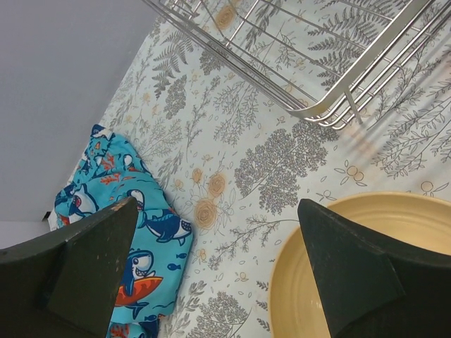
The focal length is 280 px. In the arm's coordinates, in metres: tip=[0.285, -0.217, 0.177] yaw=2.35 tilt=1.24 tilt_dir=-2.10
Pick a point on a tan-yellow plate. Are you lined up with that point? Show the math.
Tan-yellow plate: pixel (417, 220)
Where the gripper would land, going straight down: (315, 225)
Offset right in the picture ≈ 0.084 m
Offset up in the picture ≈ 0.000 m
Picture right, in the arm's axes = (cos(yaw), sin(yaw)) = (cos(2.35), sin(2.35)) = (-0.703, 0.711)
Picture up, in the arm's axes = (-sin(yaw), cos(yaw)) = (-0.711, -0.703)
Move = offset right · picture right + offset up · picture up = 0.084 · (-0.703, 0.711) + 0.000 · (-0.711, -0.703) = (-0.059, 0.060) m
Target = tip + move = (0.285, -0.217) + (-0.059, 0.060) = (0.226, -0.157) m
Distance to move = √((-0.059)² + 0.060²) = 0.084 m
Lined up (within 0.02 m)? 0.084 ≥ 0.02, so no
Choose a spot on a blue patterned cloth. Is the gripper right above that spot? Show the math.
Blue patterned cloth: pixel (111, 172)
Where the gripper would land, going straight down: (315, 225)
Offset right in the picture ≈ -0.345 m
Offset up in the picture ≈ 0.105 m
Picture right, in the arm's axes = (cos(yaw), sin(yaw)) = (cos(2.35), sin(2.35)) = (-0.703, 0.711)
Picture up, in the arm's axes = (-sin(yaw), cos(yaw)) = (-0.711, -0.703)
Move = offset right · picture right + offset up · picture up = -0.345 · (-0.703, 0.711) + 0.105 · (-0.711, -0.703) = (0.168, -0.319) m
Target = tip + move = (0.285, -0.217) + (0.168, -0.319) = (0.453, -0.536) m
Distance to move = √(0.168² + (-0.319)²) = 0.361 m
Lined up (within 0.02 m)? 0.361 ≥ 0.02, so no
